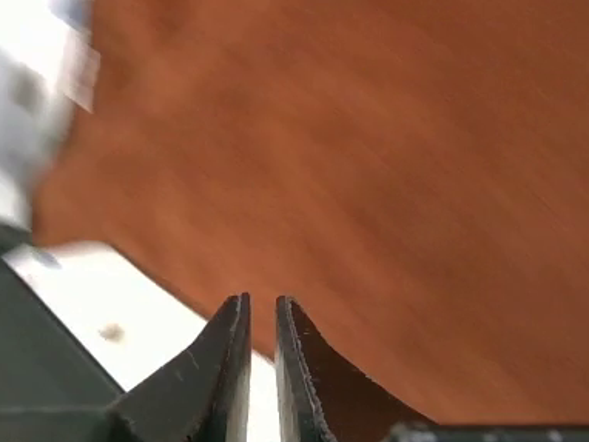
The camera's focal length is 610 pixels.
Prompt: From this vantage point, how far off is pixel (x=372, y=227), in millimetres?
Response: About 196 millimeters

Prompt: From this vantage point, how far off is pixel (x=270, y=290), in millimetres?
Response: About 224 millimeters

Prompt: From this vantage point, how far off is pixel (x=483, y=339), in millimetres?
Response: About 188 millimeters

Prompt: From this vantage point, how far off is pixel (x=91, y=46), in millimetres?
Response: About 233 millimeters

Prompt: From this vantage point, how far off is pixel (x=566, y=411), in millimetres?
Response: About 182 millimeters

